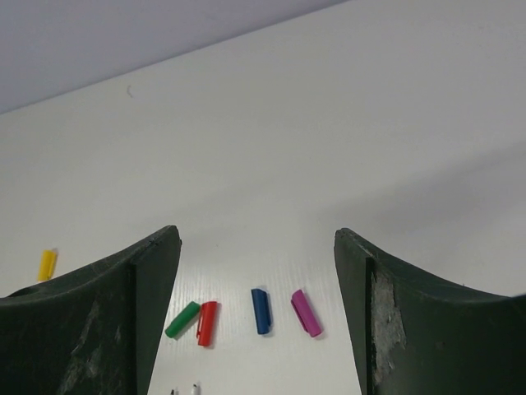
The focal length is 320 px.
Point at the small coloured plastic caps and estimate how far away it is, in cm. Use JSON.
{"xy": [206, 322], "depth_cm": 31.0}
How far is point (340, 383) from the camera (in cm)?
26.3
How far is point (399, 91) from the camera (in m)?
0.399
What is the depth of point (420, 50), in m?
0.424
